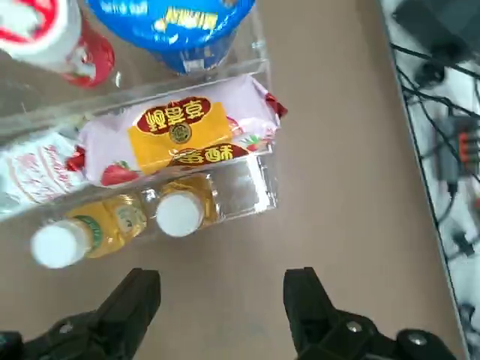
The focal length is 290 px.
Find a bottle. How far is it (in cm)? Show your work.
Location: (94, 230)
Endpoints: (79, 207), (96, 257)
Size in the image = sqrt((96 - 79)**2 + (257 - 207)**2) = 53 px
Physical size ~ 5.6 cm
Depth = focal length * physical size / size in the image = 290 * 5.6 / 53 = 30.6 cm
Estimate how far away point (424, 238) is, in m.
0.439
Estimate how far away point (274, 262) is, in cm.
42.7
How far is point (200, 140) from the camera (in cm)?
23.6
